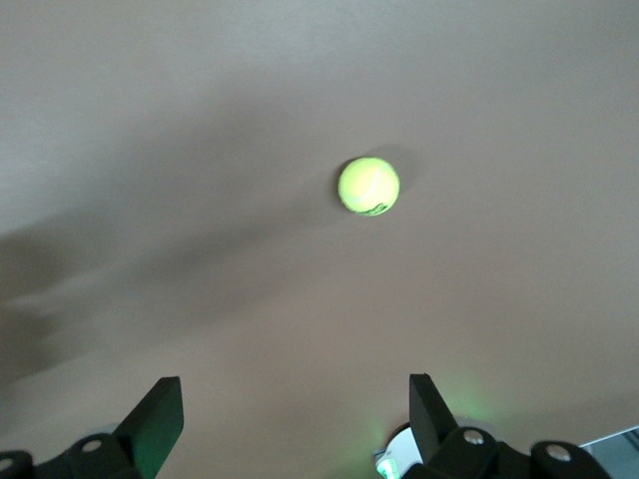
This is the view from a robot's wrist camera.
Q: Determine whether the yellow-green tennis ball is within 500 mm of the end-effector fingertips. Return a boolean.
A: True
